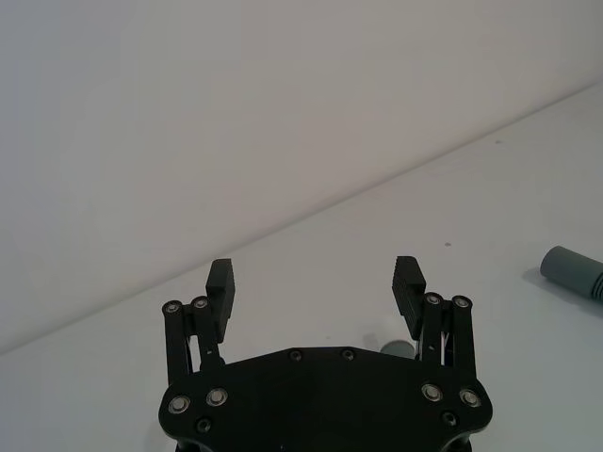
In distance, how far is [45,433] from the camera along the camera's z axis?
0.28 metres

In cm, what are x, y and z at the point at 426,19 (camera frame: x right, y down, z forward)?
(14.8, -24.6, 43.3)

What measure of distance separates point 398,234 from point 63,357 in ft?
1.15

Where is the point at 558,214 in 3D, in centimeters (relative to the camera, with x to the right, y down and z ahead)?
(24.4, -1.3, 34.8)

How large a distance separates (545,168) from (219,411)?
46.3 centimetres

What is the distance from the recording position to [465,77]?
1.631 feet

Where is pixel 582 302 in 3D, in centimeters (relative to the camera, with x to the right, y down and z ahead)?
(20.0, 5.3, 26.0)

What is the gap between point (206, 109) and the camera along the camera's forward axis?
37.0 centimetres

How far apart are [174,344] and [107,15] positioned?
11.83 inches

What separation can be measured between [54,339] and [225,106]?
0.978 feet

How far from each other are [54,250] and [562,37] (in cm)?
71.8

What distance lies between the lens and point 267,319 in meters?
0.33

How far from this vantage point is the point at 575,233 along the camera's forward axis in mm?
320

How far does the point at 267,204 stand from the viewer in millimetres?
448

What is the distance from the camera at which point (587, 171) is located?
1.292ft

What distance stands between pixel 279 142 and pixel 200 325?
311 mm

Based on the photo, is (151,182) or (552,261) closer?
(552,261)

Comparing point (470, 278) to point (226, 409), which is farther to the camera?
point (470, 278)

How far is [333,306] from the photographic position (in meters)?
0.33

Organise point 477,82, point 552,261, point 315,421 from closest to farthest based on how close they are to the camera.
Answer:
1. point 315,421
2. point 552,261
3. point 477,82

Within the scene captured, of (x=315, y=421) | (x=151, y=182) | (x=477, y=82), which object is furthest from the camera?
(x=477, y=82)

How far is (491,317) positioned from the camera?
271 mm

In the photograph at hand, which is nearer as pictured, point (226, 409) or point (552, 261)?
point (226, 409)
